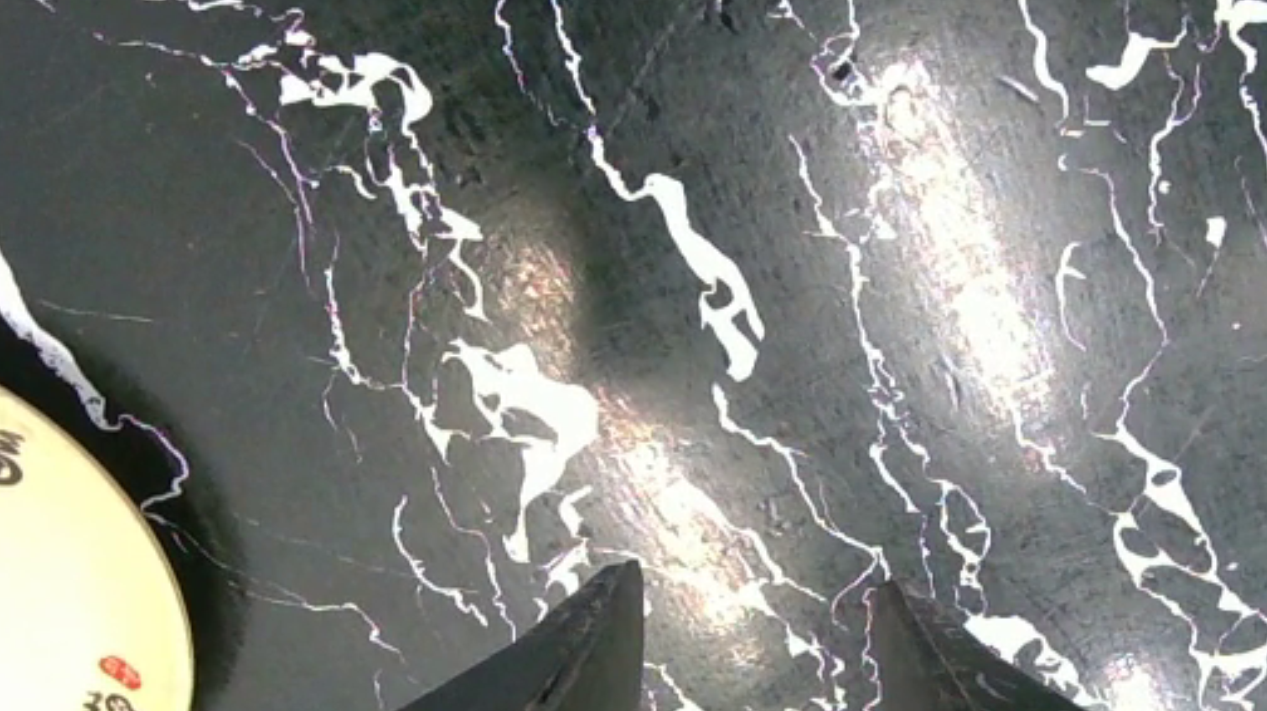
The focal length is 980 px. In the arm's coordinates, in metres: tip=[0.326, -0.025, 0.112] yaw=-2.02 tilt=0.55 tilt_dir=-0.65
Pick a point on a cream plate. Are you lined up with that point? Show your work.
Cream plate: at (79, 639)
Spot straight below the gripper: (720, 414)
Offset right in the image ≈ -0.160 m
Offset up in the image ≈ -0.055 m
Image right, in the arm's axes = (cos(yaw), sin(yaw)) = (cos(-2.02), sin(-2.02)) = (-0.434, -0.901)
Image up, in the arm's axes = (-sin(yaw), cos(yaw)) = (0.901, -0.434)
Move = offset right × image right + offset up × image up = -0.160 × (-0.434, -0.901) + (-0.055) × (0.901, -0.434) = (0.020, 0.168) m
Goal = tip + move = (0.326, -0.025) + (0.020, 0.168) = (0.346, 0.143) m
Distance to move = √(0.020² + 0.168²) = 0.169 m
Lined up (within 0.02 m)? 0.169 ≥ 0.02, so no
